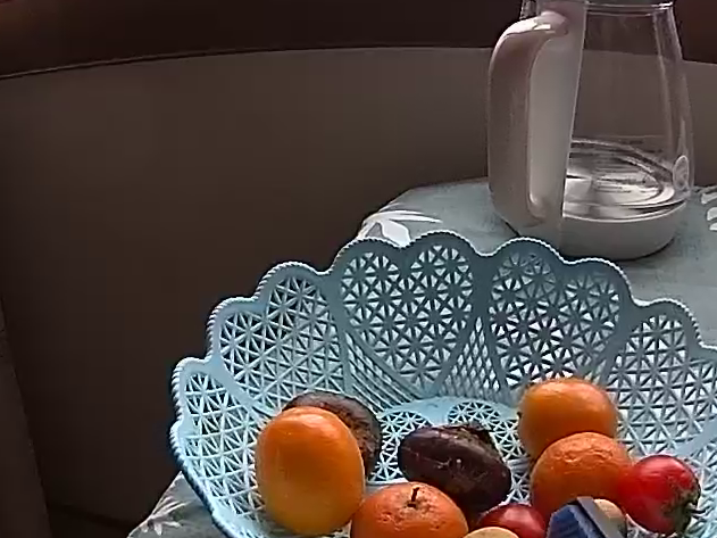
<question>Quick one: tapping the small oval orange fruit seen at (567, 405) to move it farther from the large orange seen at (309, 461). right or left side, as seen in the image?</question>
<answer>Left.</answer>
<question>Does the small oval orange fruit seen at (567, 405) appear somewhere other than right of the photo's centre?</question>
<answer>No.</answer>
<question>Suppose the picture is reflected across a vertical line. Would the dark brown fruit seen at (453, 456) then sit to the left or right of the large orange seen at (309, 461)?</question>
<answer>Left.</answer>
